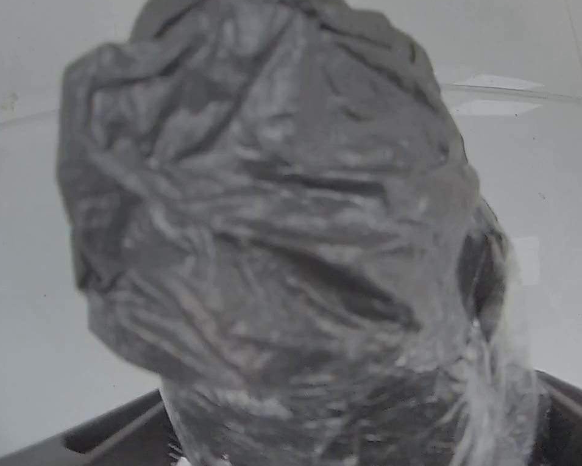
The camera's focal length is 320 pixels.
point (468, 103) depth from viewpoint - 4.3 inches
point (520, 110) to point (127, 2) straight line - 6.8 inches
viewer distance to point (576, 15) - 4.2 inches
